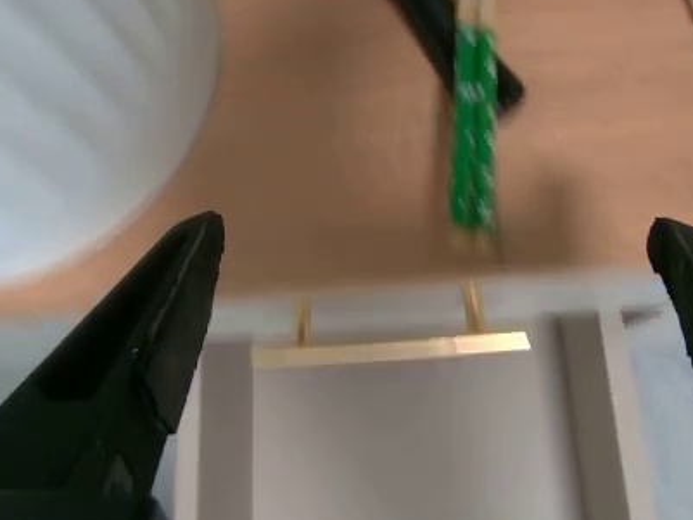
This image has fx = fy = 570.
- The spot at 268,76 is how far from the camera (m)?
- ~0.235 metres
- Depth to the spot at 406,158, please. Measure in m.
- ~0.220 metres
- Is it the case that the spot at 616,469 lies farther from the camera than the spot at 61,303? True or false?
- True
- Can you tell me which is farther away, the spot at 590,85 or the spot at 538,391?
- The spot at 538,391
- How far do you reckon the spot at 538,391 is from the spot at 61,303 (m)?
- ~0.466 metres
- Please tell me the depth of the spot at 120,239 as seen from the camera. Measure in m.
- ~0.222 metres
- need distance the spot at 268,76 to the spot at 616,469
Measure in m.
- ~0.397 metres
